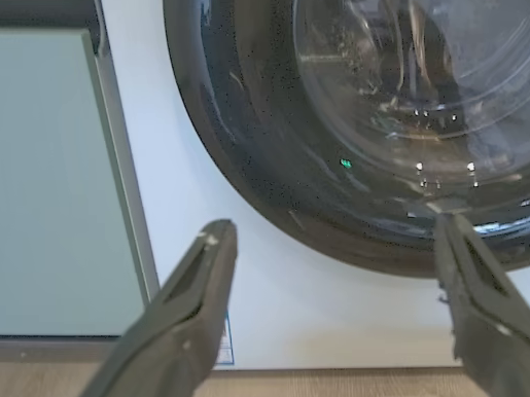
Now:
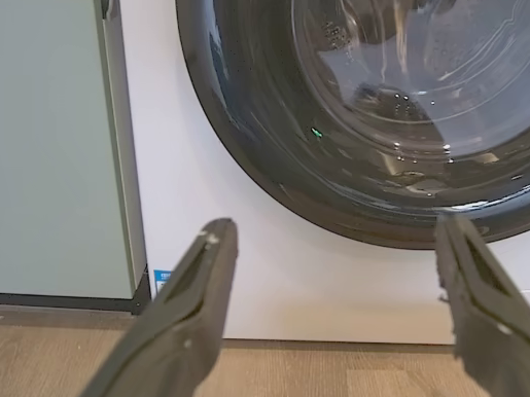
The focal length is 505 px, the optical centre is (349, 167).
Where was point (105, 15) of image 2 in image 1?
[96, 52]
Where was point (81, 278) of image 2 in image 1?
[98, 317]
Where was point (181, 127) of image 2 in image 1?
[185, 164]
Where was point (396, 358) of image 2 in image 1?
[428, 382]
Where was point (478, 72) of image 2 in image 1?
[502, 86]
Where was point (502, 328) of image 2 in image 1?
on the gripper
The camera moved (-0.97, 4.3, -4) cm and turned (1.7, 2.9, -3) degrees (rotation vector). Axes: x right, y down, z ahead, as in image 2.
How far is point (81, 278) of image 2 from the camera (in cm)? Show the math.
Match in image 1: (98, 317)
Lens distortion: small
Corrected for the turn = (98, 317) rotated by (-1.7, -2.9, 3) degrees = (55, 323)
Shift in y = 323 − 278 = 45 px
Pixels from centre = 323 − 167 = 156 px
Depth = (focal length × move down − pixels from centre × move ahead) ÷ shift = (505 × 4.3 − 156 × (-4)) ÷ 45 = (2171.5 − (-624)) ÷ 45 = 2795.5 ÷ 45 = 62.1 cm
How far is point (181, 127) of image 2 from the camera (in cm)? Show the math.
Match in image 1: (185, 164)
Lens distortion: small
Corrected for the turn = (185, 164) rotated by (-1.7, -2.9, 3) degrees = (156, 170)
Shift in y = 170 − 127 = 43 px
Pixels from centre = 170 − 167 = 3 px
Depth = (focal length × move down − pixels from centre × move ahead) ÷ shift = (505 × 4.3 − 3 × (-4)) ÷ 43 = (2171.5 − (-12)) ÷ 43 = 2183.5 ÷ 43 = 50.8 cm
